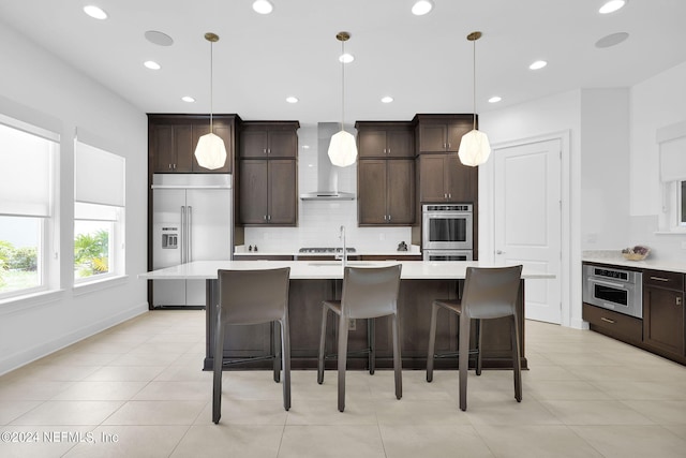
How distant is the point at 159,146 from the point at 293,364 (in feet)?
12.7

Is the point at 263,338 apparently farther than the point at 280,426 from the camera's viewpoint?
Yes

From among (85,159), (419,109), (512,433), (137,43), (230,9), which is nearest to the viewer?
(512,433)

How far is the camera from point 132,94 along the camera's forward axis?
167 inches

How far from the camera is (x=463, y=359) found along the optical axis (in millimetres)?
2197

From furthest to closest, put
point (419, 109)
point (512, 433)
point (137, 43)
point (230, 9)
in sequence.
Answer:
point (419, 109) → point (137, 43) → point (230, 9) → point (512, 433)

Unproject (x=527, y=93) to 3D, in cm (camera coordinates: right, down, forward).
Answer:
(231, -169, 424)

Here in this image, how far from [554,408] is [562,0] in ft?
9.56

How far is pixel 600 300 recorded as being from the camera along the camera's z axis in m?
3.83

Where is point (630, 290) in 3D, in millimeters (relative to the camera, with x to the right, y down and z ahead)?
(2922, 620, 3445)

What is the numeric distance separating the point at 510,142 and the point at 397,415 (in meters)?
3.92

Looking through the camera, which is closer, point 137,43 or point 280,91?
point 137,43

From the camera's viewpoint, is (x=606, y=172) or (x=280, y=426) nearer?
(x=280, y=426)

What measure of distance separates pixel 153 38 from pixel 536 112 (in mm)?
4404

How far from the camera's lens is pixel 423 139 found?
5.00 metres

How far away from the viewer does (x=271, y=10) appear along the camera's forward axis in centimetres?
260

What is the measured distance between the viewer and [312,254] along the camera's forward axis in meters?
4.95

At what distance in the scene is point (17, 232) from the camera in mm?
3053

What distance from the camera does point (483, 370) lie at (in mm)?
2863

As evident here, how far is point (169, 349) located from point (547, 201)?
4.70 meters

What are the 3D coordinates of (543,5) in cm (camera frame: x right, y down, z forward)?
(153, -170, 258)

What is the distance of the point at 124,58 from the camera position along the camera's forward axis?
3.35 metres

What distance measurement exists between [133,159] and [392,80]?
3.56 meters
